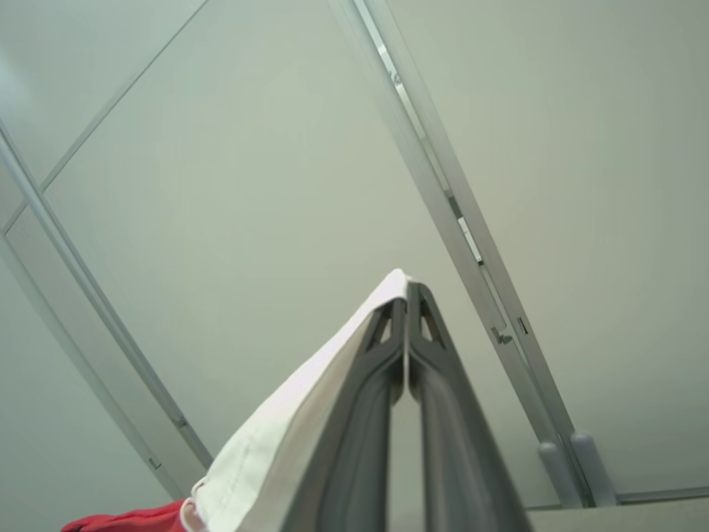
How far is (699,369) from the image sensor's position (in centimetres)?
46.5

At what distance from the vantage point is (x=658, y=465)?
539 mm

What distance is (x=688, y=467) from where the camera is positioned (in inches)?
20.40

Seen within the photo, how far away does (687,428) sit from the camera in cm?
49.9

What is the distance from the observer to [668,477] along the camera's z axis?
0.538 metres

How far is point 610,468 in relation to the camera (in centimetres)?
57.4

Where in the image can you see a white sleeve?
(274,437)

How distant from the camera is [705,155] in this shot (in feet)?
1.261

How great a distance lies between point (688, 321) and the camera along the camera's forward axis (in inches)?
17.76
